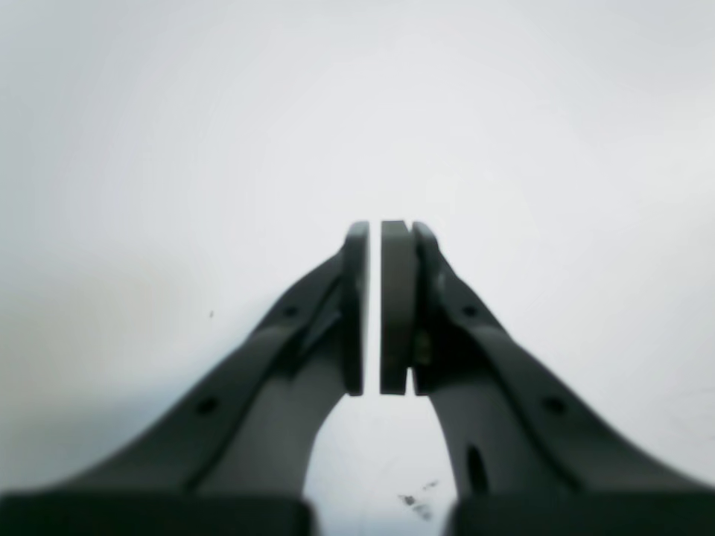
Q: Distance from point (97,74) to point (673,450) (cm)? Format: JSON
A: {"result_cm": 31}
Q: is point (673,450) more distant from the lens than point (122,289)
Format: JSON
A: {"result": false}
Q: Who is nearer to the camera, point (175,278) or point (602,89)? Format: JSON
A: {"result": "point (602,89)"}
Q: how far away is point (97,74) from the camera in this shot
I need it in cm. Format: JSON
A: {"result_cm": 22}
